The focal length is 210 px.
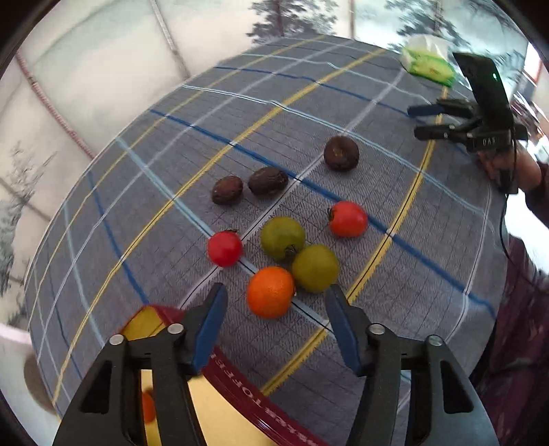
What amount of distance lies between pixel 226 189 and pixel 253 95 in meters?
0.23

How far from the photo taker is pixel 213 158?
256 millimetres

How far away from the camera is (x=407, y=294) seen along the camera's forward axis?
15.6cm

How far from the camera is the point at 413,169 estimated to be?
0.21 meters

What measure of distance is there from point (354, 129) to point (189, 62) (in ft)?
2.63

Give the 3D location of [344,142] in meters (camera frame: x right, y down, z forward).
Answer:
(0.074, -0.096, 0.202)

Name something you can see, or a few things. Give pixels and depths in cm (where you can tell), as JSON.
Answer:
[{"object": "orange", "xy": [270, 292], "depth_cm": 14.3}, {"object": "green-and-white tissue pack", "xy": [427, 59]}, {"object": "red tin", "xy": [164, 315], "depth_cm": 13.4}]

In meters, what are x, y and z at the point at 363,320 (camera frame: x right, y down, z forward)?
(0.038, 0.038, 0.080)

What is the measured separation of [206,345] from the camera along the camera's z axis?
7.6 cm

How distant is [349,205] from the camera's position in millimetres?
173

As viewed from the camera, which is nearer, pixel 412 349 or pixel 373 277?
pixel 412 349

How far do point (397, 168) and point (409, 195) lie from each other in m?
0.04

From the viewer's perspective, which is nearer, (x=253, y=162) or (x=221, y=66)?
(x=253, y=162)

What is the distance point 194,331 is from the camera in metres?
0.07

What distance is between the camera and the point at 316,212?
7.96 inches

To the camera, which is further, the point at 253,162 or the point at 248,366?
the point at 253,162

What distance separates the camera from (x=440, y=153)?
21.4cm

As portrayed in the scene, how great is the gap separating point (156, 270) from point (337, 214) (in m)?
0.19
